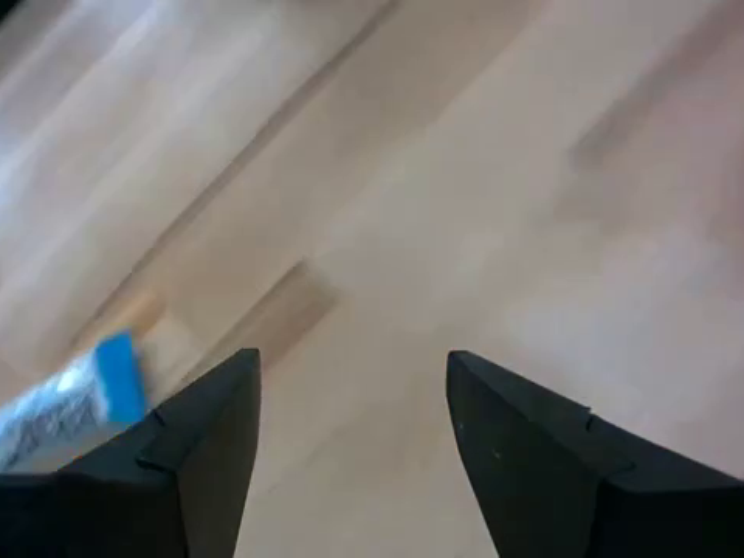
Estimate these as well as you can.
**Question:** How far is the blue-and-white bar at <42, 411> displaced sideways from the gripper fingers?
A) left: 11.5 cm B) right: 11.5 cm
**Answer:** A

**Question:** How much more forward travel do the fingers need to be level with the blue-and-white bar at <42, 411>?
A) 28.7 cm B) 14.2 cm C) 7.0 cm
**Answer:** C

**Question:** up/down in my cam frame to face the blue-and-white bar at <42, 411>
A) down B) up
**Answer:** A

